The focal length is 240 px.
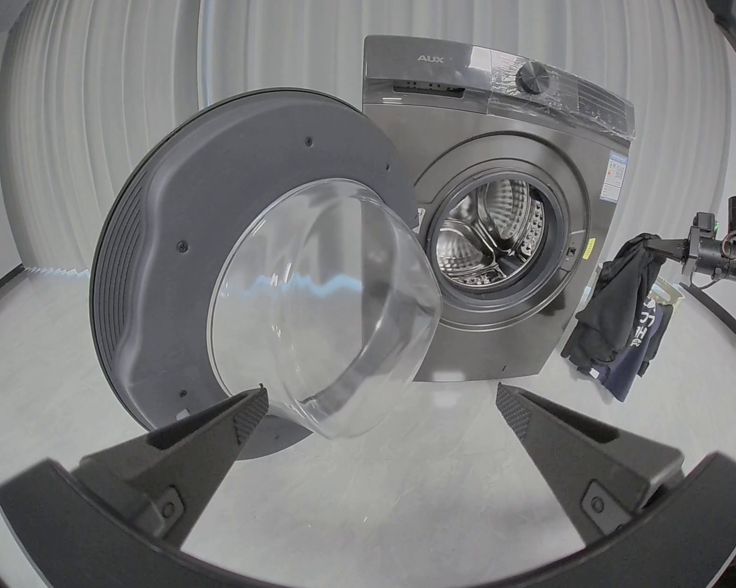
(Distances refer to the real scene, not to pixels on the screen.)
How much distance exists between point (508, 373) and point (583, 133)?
0.675 meters

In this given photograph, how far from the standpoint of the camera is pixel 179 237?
0.426 ft

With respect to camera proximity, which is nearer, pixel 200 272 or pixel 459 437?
pixel 200 272

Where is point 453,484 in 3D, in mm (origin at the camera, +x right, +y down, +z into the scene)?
(192, 453, 474)

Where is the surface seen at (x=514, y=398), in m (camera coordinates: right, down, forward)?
(0.058, 0.043, 0.085)

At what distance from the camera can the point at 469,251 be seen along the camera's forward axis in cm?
78.6

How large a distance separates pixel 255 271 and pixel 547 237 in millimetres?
596

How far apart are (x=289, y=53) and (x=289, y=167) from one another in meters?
0.899

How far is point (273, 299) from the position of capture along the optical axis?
0.647 ft

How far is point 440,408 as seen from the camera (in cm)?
64.9

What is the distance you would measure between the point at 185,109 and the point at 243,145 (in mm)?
1071

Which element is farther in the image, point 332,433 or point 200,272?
point 332,433

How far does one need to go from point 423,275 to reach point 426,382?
1.697 ft

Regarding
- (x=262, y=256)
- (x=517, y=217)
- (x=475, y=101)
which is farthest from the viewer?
(x=517, y=217)

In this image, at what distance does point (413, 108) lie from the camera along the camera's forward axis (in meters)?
0.326

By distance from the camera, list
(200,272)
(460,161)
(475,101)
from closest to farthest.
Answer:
(200,272), (475,101), (460,161)

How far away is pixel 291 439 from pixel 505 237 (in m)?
0.831

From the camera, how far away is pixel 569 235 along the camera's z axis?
435 mm

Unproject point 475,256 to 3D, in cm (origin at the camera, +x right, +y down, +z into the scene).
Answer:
(37.5, -12.7, 79.6)

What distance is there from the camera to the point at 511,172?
37.3 cm

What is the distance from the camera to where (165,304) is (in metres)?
0.137

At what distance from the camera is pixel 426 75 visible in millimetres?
285

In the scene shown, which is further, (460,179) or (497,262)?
(497,262)
